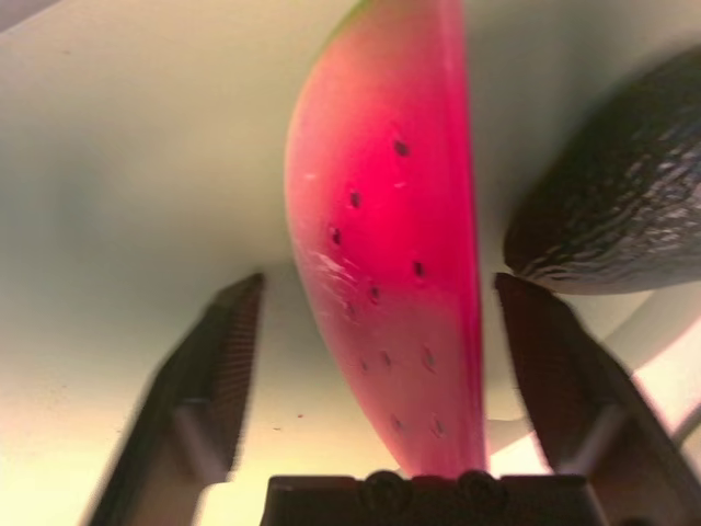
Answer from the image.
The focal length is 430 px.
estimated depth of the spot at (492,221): 0.136 m
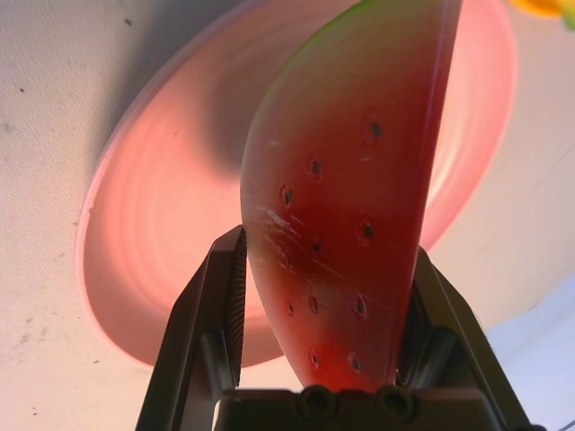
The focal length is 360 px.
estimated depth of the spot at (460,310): 0.083 m
